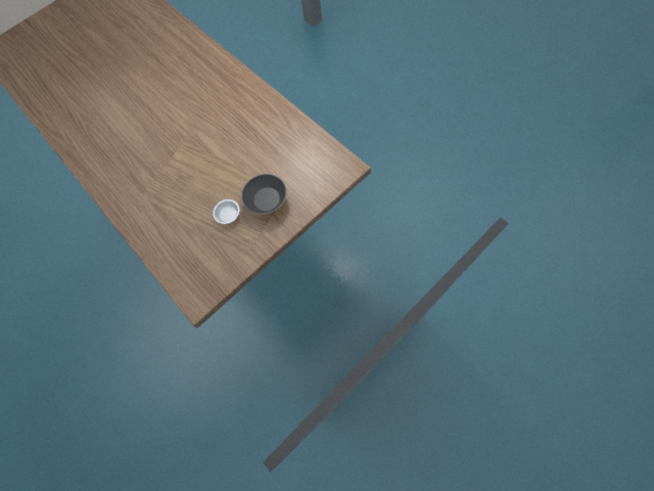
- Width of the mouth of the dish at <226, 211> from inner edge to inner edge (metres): 0.062
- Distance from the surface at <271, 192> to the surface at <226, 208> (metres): 0.126
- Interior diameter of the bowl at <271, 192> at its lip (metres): 0.113
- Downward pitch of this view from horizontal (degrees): 69
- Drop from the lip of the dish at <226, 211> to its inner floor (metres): 0.015
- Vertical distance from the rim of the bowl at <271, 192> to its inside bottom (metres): 0.030
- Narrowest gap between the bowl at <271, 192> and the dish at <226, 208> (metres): 0.022
